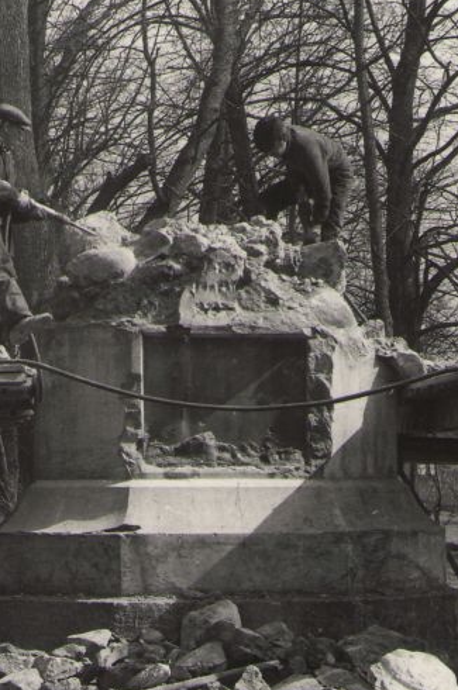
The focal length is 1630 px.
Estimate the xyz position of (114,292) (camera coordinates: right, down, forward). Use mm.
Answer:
(-737, -341, 10537)

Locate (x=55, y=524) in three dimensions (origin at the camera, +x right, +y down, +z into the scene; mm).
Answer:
(-1077, 1117, 10099)

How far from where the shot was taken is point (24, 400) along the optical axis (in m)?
9.77

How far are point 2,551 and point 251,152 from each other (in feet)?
34.1

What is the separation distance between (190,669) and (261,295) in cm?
291

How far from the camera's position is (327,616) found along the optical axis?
976cm

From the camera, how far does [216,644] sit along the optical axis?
899cm

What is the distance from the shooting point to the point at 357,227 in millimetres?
21311

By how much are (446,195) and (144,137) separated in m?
3.99

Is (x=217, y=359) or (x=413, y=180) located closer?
(x=217, y=359)

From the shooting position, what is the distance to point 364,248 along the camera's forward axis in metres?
21.5

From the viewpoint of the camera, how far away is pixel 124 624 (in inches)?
378

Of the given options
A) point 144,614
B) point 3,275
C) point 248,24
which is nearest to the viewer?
point 144,614

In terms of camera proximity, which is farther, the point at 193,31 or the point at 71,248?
the point at 193,31

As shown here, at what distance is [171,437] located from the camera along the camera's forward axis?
1030 cm

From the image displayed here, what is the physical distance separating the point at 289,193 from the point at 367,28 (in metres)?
7.89

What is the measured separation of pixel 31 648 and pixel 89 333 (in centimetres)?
203

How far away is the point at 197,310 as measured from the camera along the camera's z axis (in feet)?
34.4

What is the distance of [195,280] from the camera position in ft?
34.7

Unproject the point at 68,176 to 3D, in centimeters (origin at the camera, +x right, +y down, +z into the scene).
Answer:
(-206, -215, 2093)

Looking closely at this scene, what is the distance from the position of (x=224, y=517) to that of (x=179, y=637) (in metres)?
0.85

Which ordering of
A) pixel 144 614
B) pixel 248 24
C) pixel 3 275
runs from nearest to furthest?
pixel 144 614 < pixel 3 275 < pixel 248 24

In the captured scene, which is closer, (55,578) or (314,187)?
(55,578)
